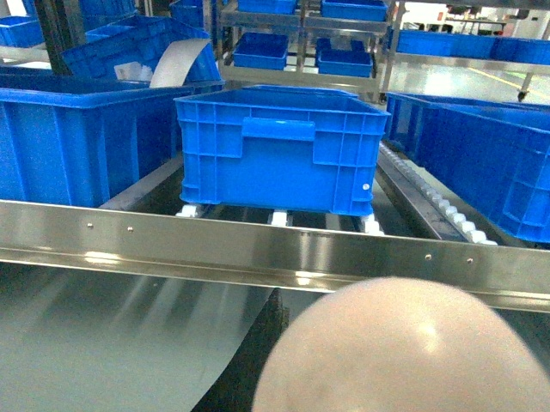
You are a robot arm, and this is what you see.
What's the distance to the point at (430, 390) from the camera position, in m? About 0.072 m.
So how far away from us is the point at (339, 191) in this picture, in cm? About 54.9 cm.
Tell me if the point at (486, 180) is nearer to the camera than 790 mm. Yes.
